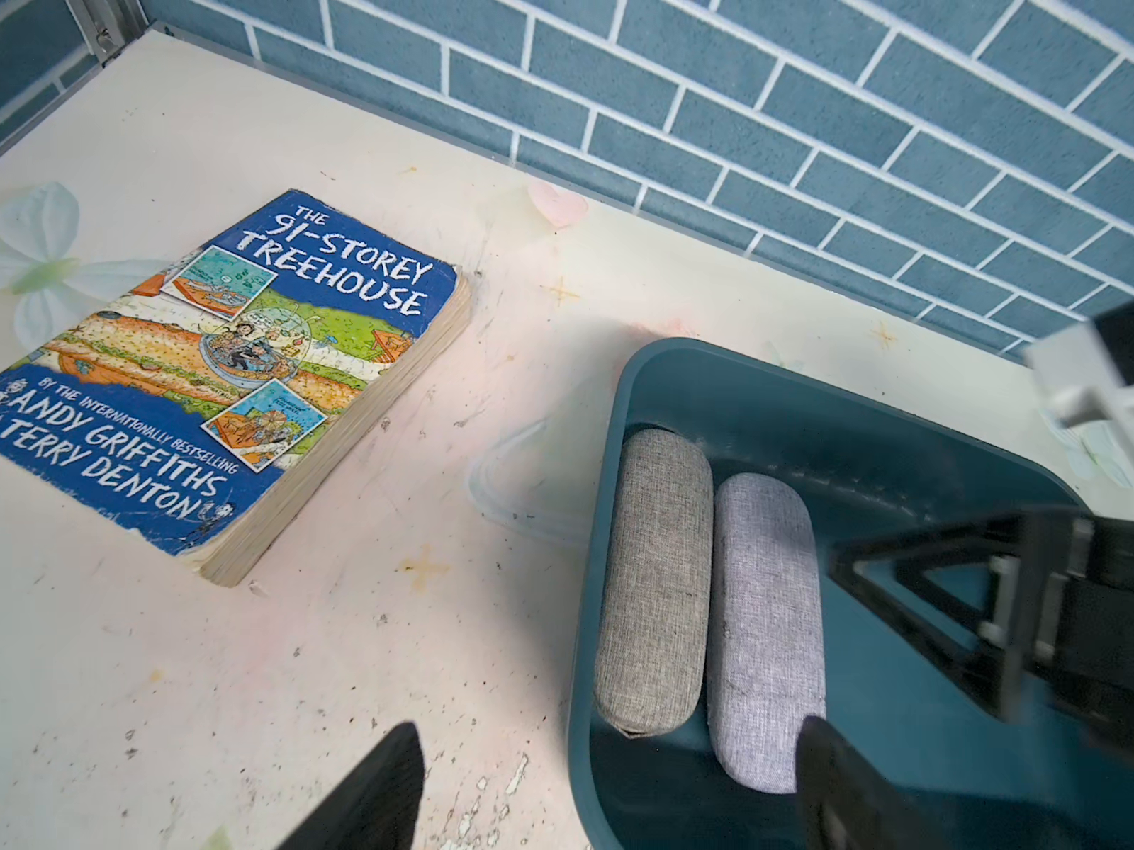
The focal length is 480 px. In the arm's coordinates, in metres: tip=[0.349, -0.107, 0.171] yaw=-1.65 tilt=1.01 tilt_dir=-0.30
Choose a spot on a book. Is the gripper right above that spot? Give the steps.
Book: at (187, 411)
Spot straight below the gripper: (499, 730)
Offset right in the picture: about -0.161 m
Offset up in the picture: about 0.123 m
Picture right, in the arm's axes = (cos(yaw), sin(yaw)) = (cos(-1.65), sin(-1.65)) = (-0.079, -0.997)
Picture up, in the arm's axes = (-sin(yaw), cos(yaw)) = (0.997, -0.079)
Move = offset right * picture right + offset up * picture up = -0.161 * (-0.079, -0.997) + 0.123 * (0.997, -0.079) = (0.135, 0.151) m
Goal = tip + move = (0.349, -0.107) + (0.135, 0.151) = (0.484, 0.044) m
Length of the move = sqrt(0.135^2 + 0.151^2) = 0.203 m
Lined up (within 0.02 m)? 0.203 >= 0.02, so no
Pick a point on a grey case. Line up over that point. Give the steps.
Grey case: at (655, 609)
Spot straight below the gripper: (499, 730)
Offset right in the picture: about 0.066 m
Offset up in the picture: about 0.049 m
Picture right, in the arm's axes = (cos(yaw), sin(yaw)) = (cos(-1.65), sin(-1.65)) = (-0.079, -0.997)
Picture up, in the arm's axes = (-sin(yaw), cos(yaw)) = (0.997, -0.079)
Move = offset right * picture right + offset up * picture up = 0.066 * (-0.079, -0.997) + 0.049 * (0.997, -0.079) = (0.044, -0.070) m
Goal = tip + move = (0.349, -0.107) + (0.044, -0.070) = (0.393, -0.177) m
Length of the move = sqrt(0.044^2 + (-0.070)^2) = 0.083 m
Lined up to begin with (within 0.02 m)? 0.083 >= 0.02, so no
